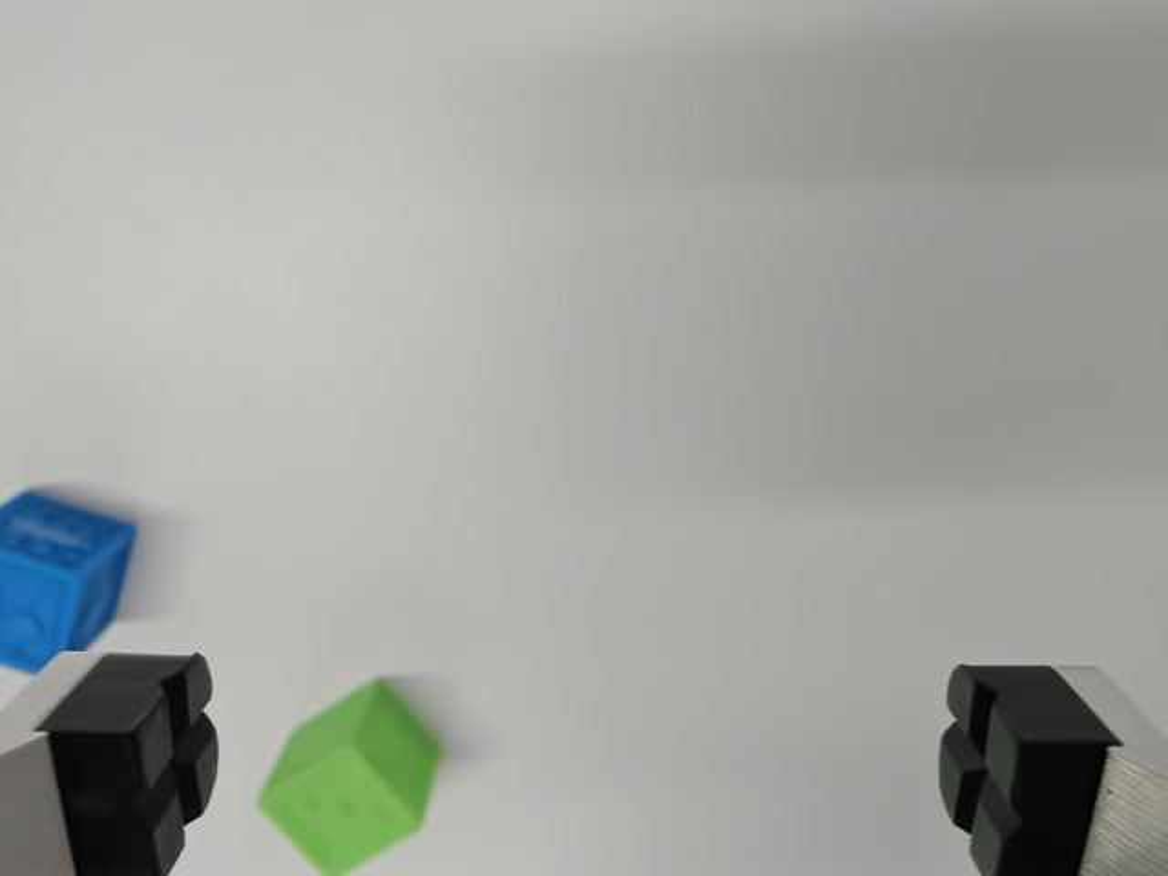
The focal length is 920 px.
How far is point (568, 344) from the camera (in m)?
0.41
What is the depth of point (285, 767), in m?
0.43
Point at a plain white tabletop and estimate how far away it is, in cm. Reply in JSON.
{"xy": [639, 365], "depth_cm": 40.9}
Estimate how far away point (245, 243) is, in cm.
39.3
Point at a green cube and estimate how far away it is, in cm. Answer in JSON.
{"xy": [353, 774], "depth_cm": 41.2}
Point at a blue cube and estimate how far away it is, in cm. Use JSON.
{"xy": [59, 577], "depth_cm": 38.5}
